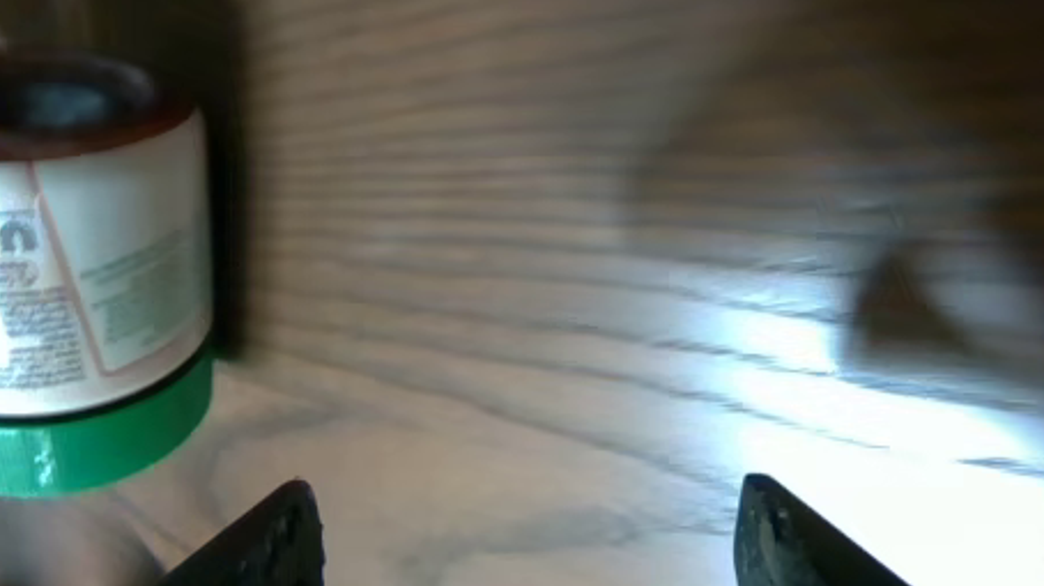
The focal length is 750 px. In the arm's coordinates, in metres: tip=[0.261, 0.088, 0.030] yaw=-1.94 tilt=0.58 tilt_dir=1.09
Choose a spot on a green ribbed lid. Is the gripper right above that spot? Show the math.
Green ribbed lid: at (58, 456)
Going straight down, the gripper lands at: (657, 394)
Gap right in the picture ≈ -0.113 m
Gap up in the picture ≈ -0.028 m
Picture right, in the arm's axes = (cos(yaw), sin(yaw)) = (cos(-1.94), sin(-1.94)) = (-0.361, -0.933)
Picture up, in the arm's axes = (-sin(yaw), cos(yaw)) = (0.933, -0.361)
Move = gap right × picture right + gap up × picture up = -0.113 × (-0.361, -0.933) + (-0.028) × (0.933, -0.361) = (0.015, 0.116) m
Target = tip + move = (0.261, 0.088) + (0.015, 0.116) = (0.276, 0.204) m
Length of the move = √(0.015² + 0.116²) = 0.117 m
Lined up (within 0.02 m)? 0.117 ≥ 0.02, so no
